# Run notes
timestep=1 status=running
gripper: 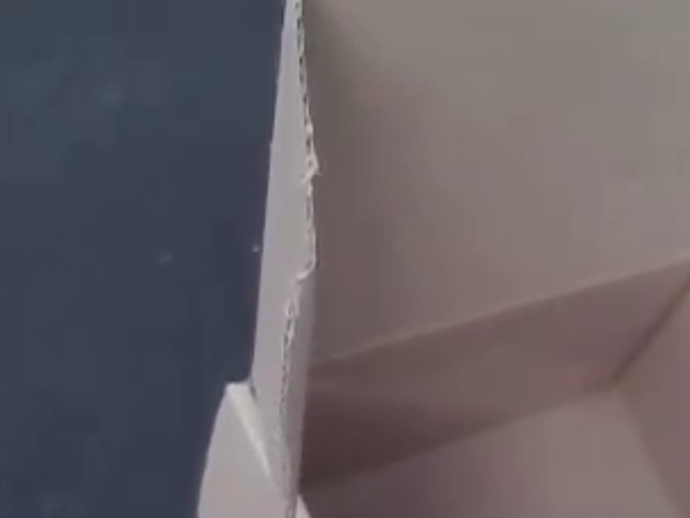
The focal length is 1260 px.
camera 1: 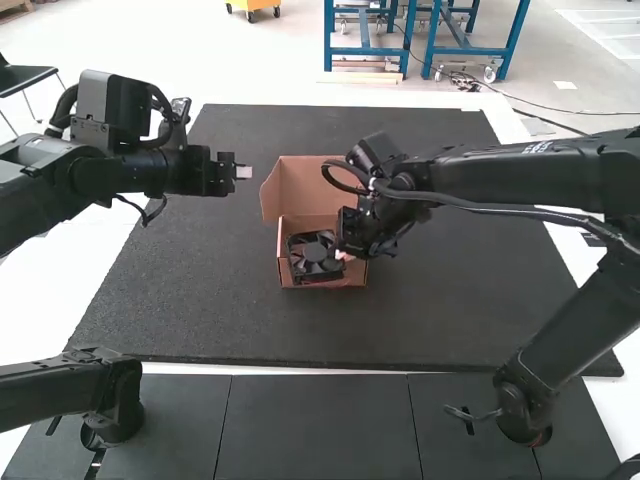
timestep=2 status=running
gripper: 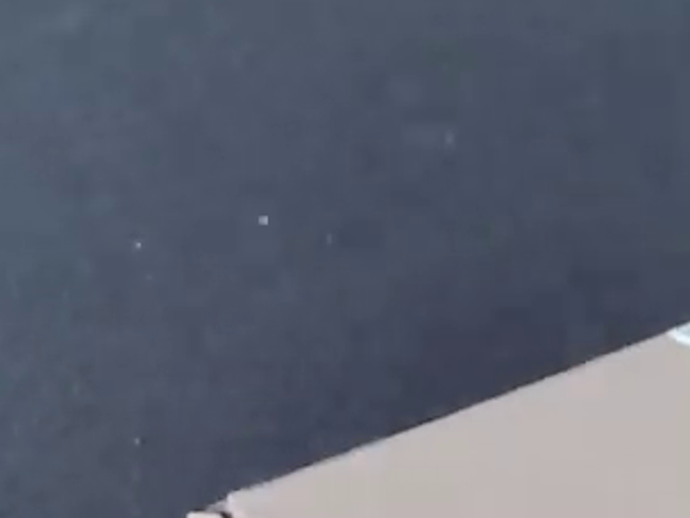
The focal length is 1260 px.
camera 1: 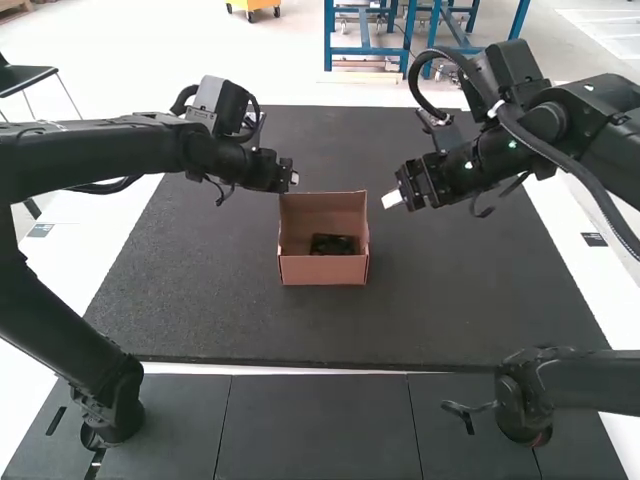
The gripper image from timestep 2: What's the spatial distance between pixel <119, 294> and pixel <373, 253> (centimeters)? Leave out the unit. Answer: 7.1
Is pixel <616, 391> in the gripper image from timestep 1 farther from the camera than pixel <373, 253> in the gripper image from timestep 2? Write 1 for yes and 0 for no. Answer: 1
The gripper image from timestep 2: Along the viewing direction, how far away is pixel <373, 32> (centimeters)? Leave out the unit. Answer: 38.0
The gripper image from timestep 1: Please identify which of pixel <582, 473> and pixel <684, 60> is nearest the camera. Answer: pixel <684, 60>
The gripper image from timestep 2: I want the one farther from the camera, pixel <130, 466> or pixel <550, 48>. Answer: pixel <550, 48>
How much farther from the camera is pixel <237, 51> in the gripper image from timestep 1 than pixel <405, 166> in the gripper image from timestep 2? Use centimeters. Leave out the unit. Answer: 17.3
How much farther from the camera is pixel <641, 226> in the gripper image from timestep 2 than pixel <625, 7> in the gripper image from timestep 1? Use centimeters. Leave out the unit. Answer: 5.6
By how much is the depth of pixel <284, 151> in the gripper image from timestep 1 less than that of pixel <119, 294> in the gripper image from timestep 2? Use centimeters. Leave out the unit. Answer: 7.1
